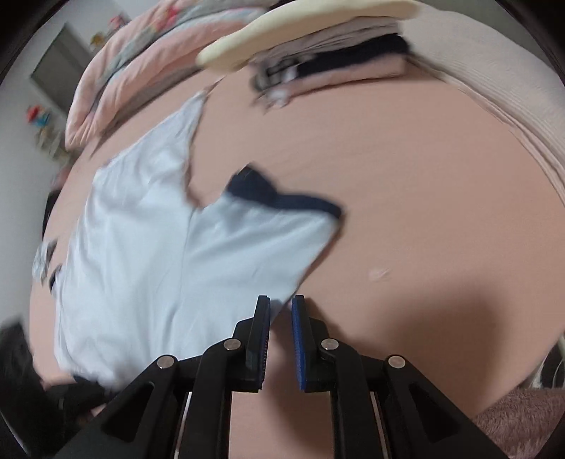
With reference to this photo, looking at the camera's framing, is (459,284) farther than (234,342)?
Yes

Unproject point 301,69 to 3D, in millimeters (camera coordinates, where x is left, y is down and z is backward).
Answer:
(-23, -223, -210)

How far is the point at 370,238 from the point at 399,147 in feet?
0.29

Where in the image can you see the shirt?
(159, 254)

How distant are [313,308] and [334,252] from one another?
4.4cm

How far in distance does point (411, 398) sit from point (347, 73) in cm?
30.4

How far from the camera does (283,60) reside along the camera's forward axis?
201mm

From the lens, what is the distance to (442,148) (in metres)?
0.13

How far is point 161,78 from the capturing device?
43.8cm

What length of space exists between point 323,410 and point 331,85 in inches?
13.70

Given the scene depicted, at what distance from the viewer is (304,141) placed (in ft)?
0.70

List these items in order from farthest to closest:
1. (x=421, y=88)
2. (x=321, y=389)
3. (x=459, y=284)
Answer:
(x=421, y=88) > (x=459, y=284) > (x=321, y=389)

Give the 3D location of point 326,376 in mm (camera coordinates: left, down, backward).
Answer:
(-16, 48, -69)

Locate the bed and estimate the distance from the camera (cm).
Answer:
(353, 129), 18.7 cm

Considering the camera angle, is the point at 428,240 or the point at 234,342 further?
the point at 428,240

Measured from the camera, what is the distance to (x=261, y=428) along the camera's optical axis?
0.468ft

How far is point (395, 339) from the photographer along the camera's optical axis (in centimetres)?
12.0

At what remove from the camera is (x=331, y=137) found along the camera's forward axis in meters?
0.20

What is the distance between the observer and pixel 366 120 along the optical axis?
18.3 cm

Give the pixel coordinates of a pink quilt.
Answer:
(134, 71)
